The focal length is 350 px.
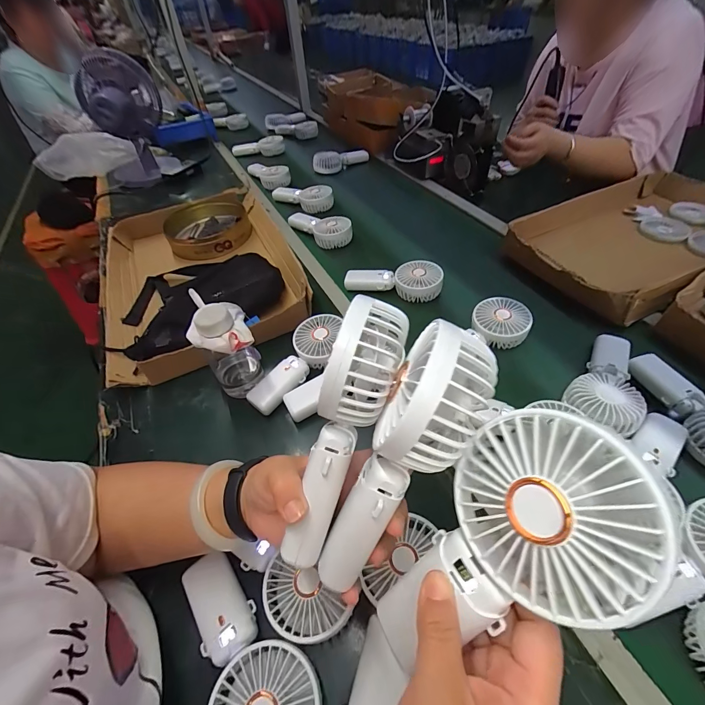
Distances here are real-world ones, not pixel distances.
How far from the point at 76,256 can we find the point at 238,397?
1.103m

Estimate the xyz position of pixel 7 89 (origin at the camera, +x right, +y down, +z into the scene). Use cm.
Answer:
(-112.7, -85.7, 113.3)

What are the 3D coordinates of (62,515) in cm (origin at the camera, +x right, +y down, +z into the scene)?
(-23.2, 13.0, 27.7)

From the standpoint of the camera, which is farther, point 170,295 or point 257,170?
point 257,170

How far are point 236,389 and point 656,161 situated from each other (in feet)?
3.799

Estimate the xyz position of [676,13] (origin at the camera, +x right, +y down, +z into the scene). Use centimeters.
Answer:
(65.3, -68.4, 70.1)

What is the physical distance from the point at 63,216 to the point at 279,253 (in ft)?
3.768

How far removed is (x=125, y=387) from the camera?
20.53 inches

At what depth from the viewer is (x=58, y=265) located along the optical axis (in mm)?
1195

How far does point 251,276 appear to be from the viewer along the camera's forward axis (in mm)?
626

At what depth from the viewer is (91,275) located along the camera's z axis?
1257 millimetres

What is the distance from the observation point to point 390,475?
0.212 metres

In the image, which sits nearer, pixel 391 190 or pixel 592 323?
pixel 592 323

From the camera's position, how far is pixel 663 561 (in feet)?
0.408

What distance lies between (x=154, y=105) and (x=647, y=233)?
53.32 inches

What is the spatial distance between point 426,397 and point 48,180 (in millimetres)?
1733

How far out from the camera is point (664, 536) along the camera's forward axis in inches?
4.93

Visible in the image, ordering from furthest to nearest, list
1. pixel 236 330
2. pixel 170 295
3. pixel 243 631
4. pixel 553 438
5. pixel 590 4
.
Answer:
pixel 590 4
pixel 170 295
pixel 236 330
pixel 243 631
pixel 553 438

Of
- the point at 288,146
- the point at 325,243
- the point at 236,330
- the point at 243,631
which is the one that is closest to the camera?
the point at 243,631

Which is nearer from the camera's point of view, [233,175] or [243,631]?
[243,631]

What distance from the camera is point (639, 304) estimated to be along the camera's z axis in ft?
1.830

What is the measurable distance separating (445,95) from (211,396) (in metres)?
1.042

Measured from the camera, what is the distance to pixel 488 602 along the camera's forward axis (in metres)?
0.177
